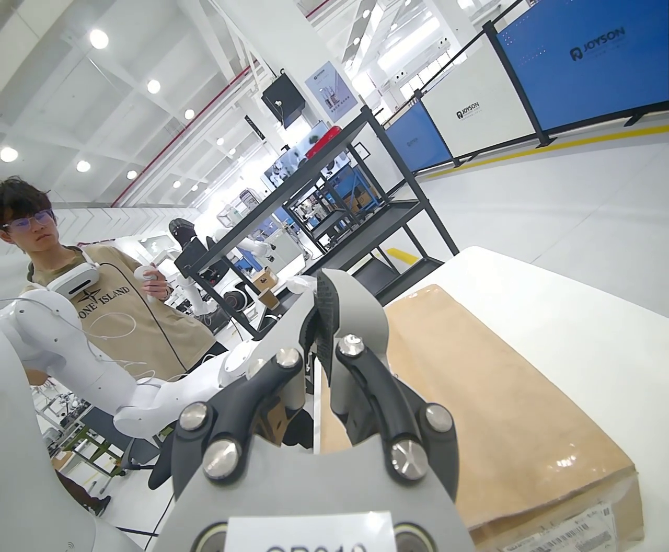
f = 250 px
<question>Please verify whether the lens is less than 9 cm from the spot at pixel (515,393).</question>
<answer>No.</answer>
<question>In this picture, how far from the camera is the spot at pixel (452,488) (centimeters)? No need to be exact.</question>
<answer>I'd estimate 6 cm.</answer>
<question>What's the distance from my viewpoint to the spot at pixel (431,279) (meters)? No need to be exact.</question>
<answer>The spot at pixel (431,279) sits about 0.71 m away.</answer>
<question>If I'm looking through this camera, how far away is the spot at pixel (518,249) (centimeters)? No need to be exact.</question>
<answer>That's 133 cm.</answer>
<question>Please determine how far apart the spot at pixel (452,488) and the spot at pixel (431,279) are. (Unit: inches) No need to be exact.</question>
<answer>About 27 in apart.</answer>
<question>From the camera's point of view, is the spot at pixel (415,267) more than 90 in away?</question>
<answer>No.</answer>
